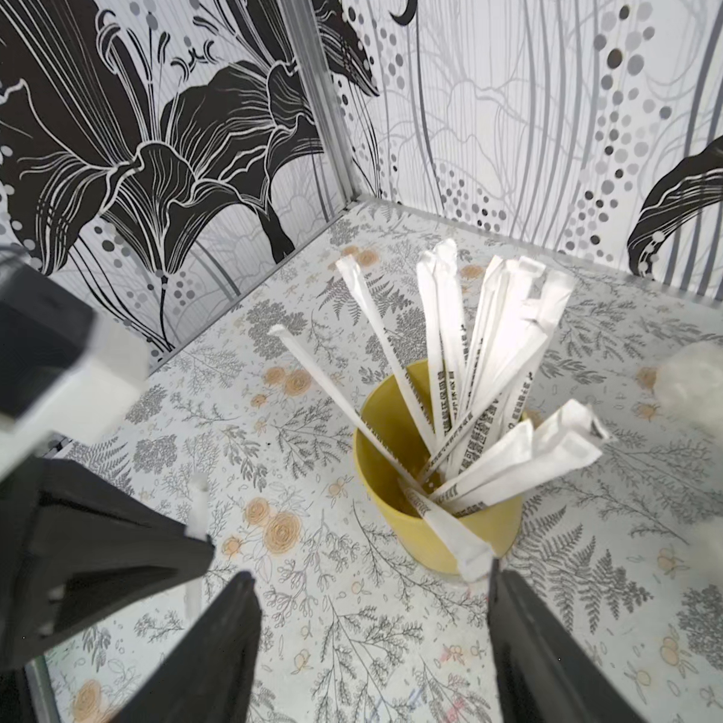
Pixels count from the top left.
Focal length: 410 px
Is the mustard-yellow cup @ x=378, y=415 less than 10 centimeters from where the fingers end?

nope

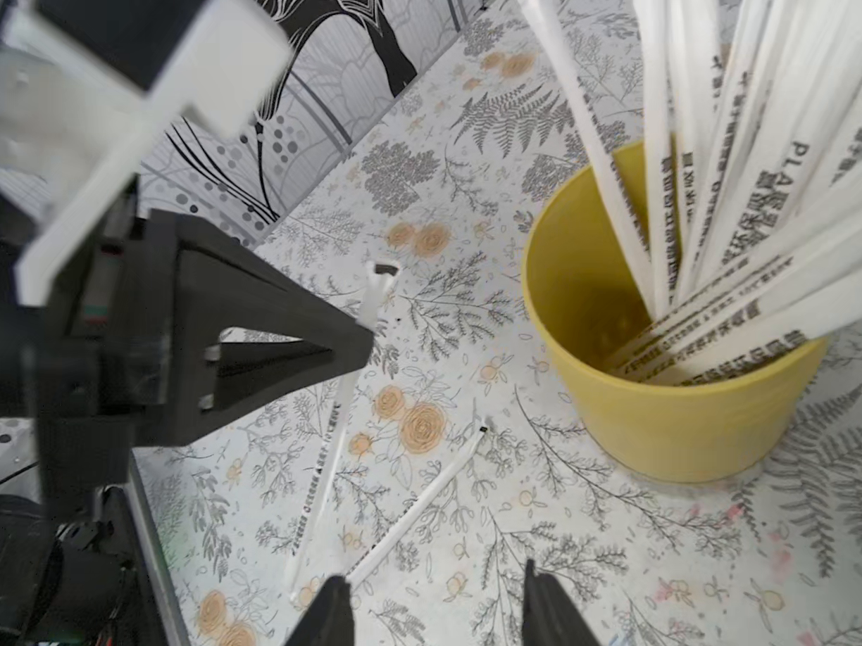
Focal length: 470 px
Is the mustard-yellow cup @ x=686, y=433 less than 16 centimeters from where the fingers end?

yep

